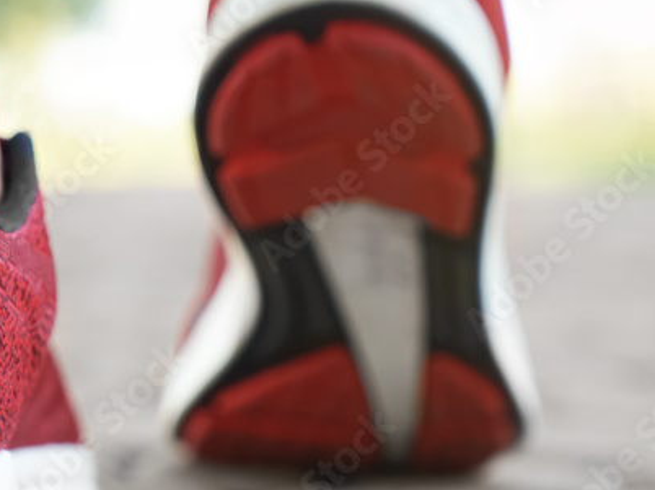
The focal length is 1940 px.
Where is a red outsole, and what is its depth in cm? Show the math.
Position in the image: (326, 158)
Edge pixels: (342, 21), (352, 468)
Size in pixels = sqrt((352 - 342)**2 + (468 - 21)**2) = 447 px
True size ~ 10.8 cm
Depth = focal length * true size / size in pixels = 1940 * 10.8 / 447 = 46.9 cm
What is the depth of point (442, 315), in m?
0.482
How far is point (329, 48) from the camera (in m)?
0.448
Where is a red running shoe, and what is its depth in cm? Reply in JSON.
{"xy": [352, 160], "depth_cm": 46.9}
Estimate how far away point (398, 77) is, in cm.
45.0
